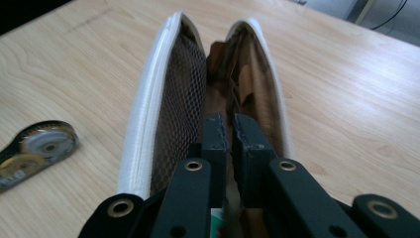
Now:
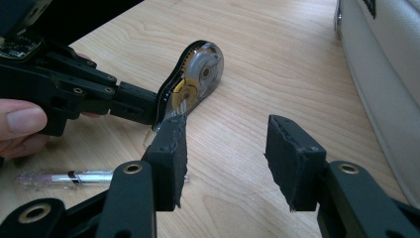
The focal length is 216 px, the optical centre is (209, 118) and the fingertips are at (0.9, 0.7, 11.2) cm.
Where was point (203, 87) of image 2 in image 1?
[52, 156]
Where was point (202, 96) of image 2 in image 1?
[49, 163]
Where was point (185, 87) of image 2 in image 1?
[20, 161]
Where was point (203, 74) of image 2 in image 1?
[46, 149]
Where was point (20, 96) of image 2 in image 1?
out of view
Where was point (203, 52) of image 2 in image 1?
[50, 131]
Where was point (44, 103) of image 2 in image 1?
out of view
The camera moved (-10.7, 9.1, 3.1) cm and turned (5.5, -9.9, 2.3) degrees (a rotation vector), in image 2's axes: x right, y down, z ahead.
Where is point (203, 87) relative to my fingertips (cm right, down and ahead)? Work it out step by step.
Match in image 1: (52, 156)
Lens distortion: small
Without the rotation = (52, 156) rotated by (-5.5, 9.9, -2.3) degrees = (102, 178)
Parallax in x = 102 - 203 = -101 px
Pixels from centre = 102 - 209 = -107 px
Depth = (focal length · move right - pixels from centre · move ahead) / parallax = (216 · (-10.7) - (-107) · 3.1) / (-101) = (-2311.2 - (-331.7)) / (-101) = -1979.5 / (-101) = 19.6 cm
Right of the camera = (x - centre x) · depth / focal length = (203 - 209) · 19.6 / 216 = -0.5 cm
Down from the camera = (y - centre y) · depth / focal length = (87 - 118) · 19.6 / 216 = -2.8 cm
Offset = (right, down, depth) - fingertips = (-0.5, -2.8, 19.6) - (0.9, 0.7, 11.2) = (-1.4, -3.5, 8.4) cm
Is that point where the fingertips would close? no
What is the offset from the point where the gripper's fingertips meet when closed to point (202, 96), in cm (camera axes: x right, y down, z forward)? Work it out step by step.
Match in image 1: (49, 163)
Lens distortion: small
Without the rotation = (49, 163) rotated by (-5.5, 9.9, -2.3) degrees = (100, 185)
Parallax in x = 100 - 202 = -102 px
Pixels from centre = 100 - 209 = -109 px
Depth = (focal length · move right - pixels from centre · move ahead) / parallax = (216 · (-10.7) - (-109) · 3.1) / (-102) = (-2311.2 - (-337.9)) / (-102) = -1973.3 / (-102) = 19.3 cm
Right of the camera = (x - centre x) · depth / focal length = (202 - 209) · 19.3 / 216 = -0.6 cm
Down from the camera = (y - centre y) · depth / focal length = (96 - 118) · 19.3 / 216 = -2.0 cm
Offset = (right, down, depth) - fingertips = (-0.6, -2.0, 19.3) - (0.9, 0.7, 11.2) = (-1.5, -2.7, 8.1) cm
Is that point where the fingertips would close? no
